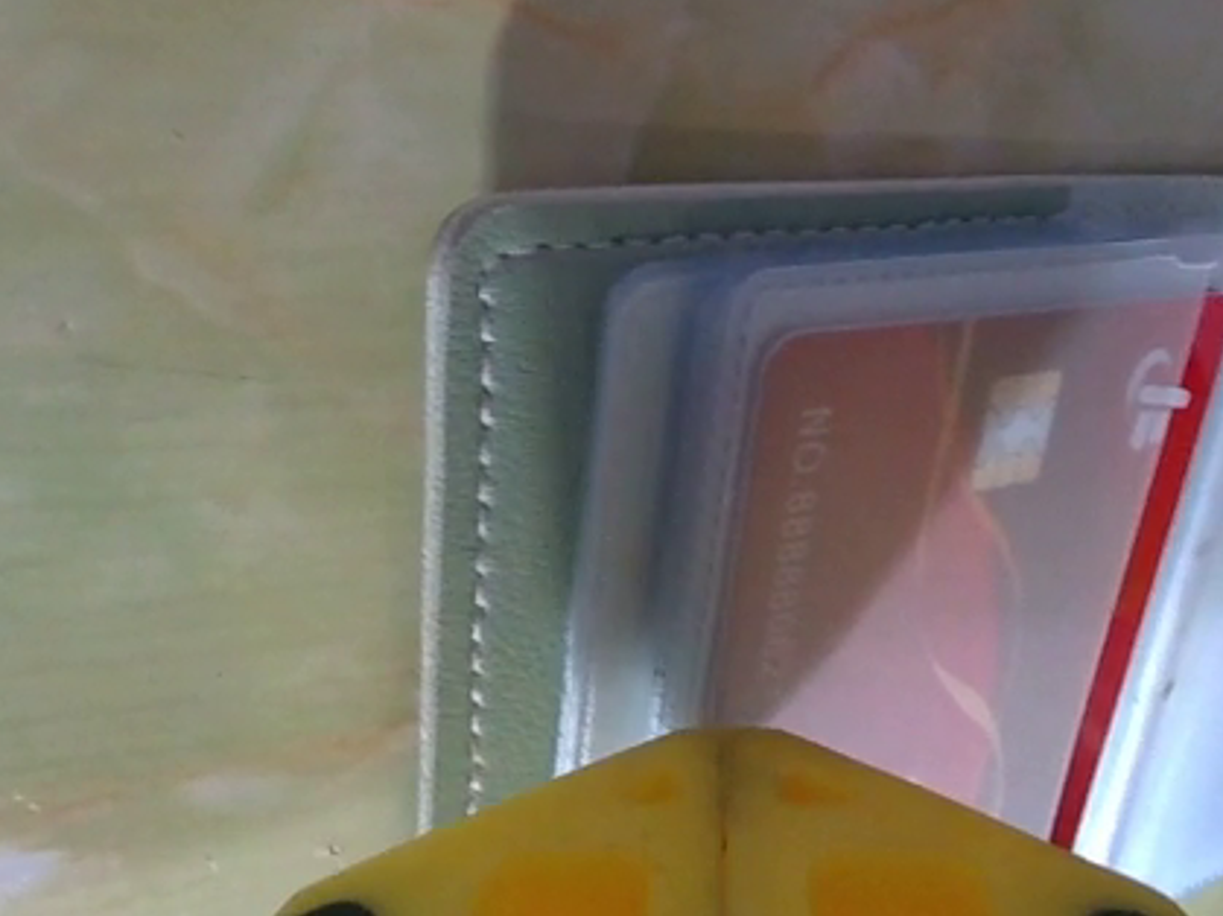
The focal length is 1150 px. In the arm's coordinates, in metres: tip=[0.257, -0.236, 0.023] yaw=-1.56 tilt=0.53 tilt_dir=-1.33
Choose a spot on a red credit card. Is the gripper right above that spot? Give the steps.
Red credit card: at (955, 485)
Spot straight below the gripper: (725, 719)
Error right in the image ≈ 0.022 m
Error up in the image ≈ 0.017 m
Image right, in the arm's axes = (cos(yaw), sin(yaw)) = (cos(-1.56), sin(-1.56)) = (0.011, -1.000)
Image up, in the arm's axes = (-sin(yaw), cos(yaw)) = (1.000, 0.011)
Move = error right × image right + error up × image up = 0.022 × (0.011, -1.000) + 0.017 × (1.000, 0.011) = (0.017, -0.022) m
Goal = tip + move = (0.257, -0.236) + (0.017, -0.022) = (0.274, -0.258) m
Length of the move = √(0.017² + (-0.022)²) = 0.028 m
Lined up (within 0.02 m)? 0.028 ≥ 0.02, so no
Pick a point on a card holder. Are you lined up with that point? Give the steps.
Card holder: at (611, 331)
Spot straight below the gripper: (725, 719)
Error right in the image ≈ -0.008 m
Error up in the image ≈ 0.035 m
Image right, in the arm's axes = (cos(yaw), sin(yaw)) = (cos(-1.56), sin(-1.56)) = (0.011, -1.000)
Image up, in the arm's axes = (-sin(yaw), cos(yaw)) = (1.000, 0.011)
Move = error right × image right + error up × image up = -0.008 × (0.011, -1.000) + 0.035 × (1.000, 0.011) = (0.035, 0.008) m
Goal = tip + move = (0.257, -0.236) + (0.035, 0.008) = (0.292, -0.228) m
Length of the move = √(0.035² + 0.008²) = 0.036 m
Lined up (within 0.02 m)? 0.036 ≥ 0.02, so no
